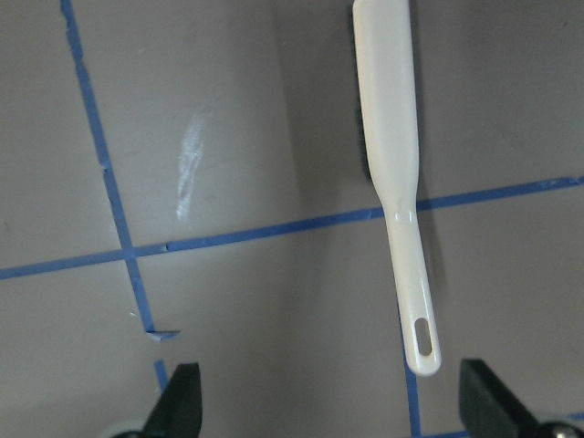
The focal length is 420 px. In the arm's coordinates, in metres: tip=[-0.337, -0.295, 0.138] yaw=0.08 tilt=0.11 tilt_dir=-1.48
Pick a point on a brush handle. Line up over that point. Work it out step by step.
Brush handle: pixel (381, 20)
Where the gripper would land: (310, 251)
Error right in the image ≈ 0.043 m
Error up in the image ≈ 0.154 m
Image right, in the arm's axes = (cos(yaw), sin(yaw)) = (cos(0.08), sin(0.08)) = (0.997, 0.080)
Image up, in the arm's axes = (-sin(yaw), cos(yaw)) = (-0.080, 0.997)
Move = error right * image right + error up * image up = 0.043 * (0.997, 0.080) + 0.154 * (-0.080, 0.997) = (0.031, 0.157) m
New position = tip + move = (-0.337, -0.295) + (0.031, 0.157) = (-0.306, -0.138) m
Length of the move = sqrt(0.031^2 + 0.157^2) = 0.160 m
Lined up already (within 0.02 m)? 0.160 >= 0.02, so no
